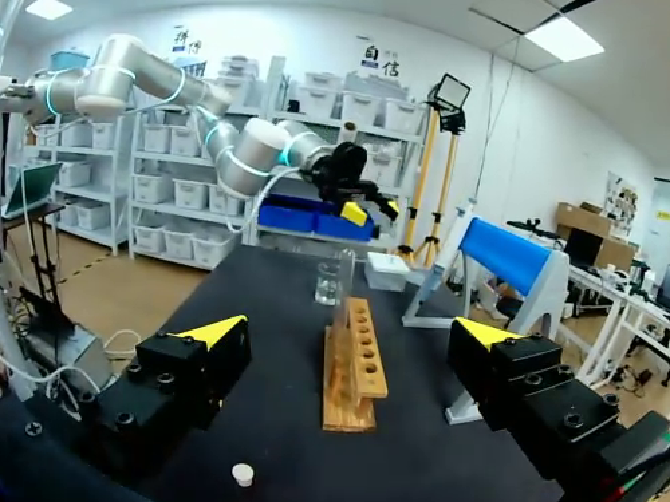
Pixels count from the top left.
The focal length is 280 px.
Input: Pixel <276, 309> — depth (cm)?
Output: approx. 59.3 centimeters
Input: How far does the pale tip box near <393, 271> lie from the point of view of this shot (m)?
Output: approx. 0.757 meters
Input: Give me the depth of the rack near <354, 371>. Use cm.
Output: approx. 33.8 centimeters
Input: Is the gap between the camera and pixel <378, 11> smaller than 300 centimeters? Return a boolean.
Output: true
